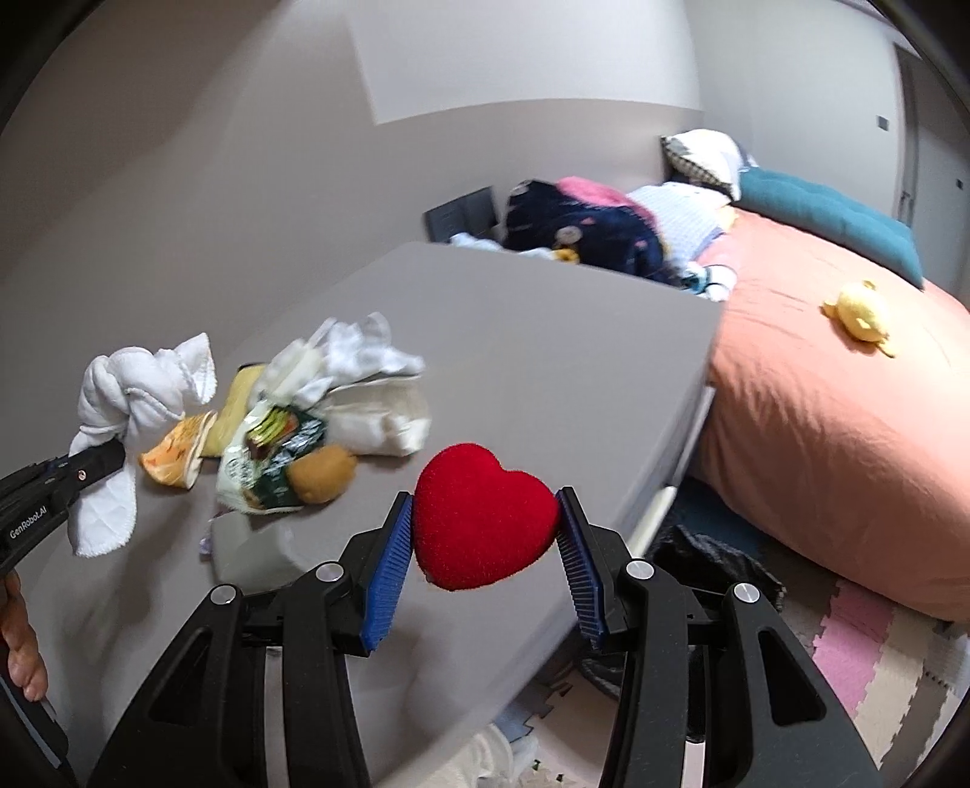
Let's figure out how wide the red heart-shaped plush at (483,520) is. In mm, please.
42 millimeters
I want to know how far the red heart-shaped plush at (483,520) is from the camera. In mm, please.
105 millimeters
